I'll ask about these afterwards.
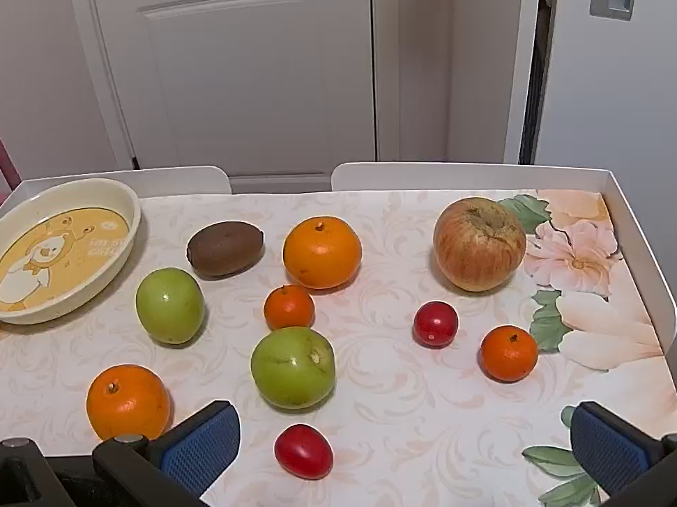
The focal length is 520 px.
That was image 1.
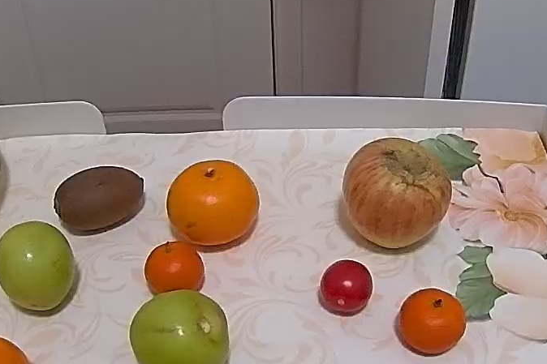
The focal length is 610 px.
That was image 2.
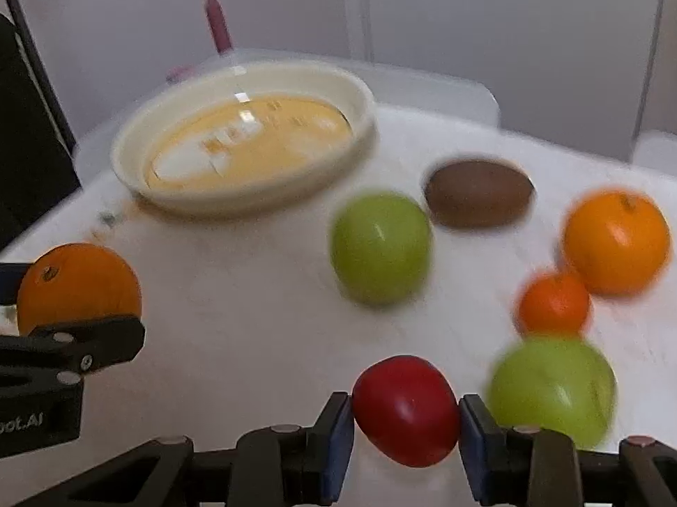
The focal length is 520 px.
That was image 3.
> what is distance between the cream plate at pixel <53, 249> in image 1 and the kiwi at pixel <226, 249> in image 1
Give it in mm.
Roughly 214 mm.
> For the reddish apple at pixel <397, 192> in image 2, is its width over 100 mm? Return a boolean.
False
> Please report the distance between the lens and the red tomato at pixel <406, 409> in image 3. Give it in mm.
Around 131 mm.
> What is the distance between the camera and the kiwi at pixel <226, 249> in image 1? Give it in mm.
That's 409 mm.
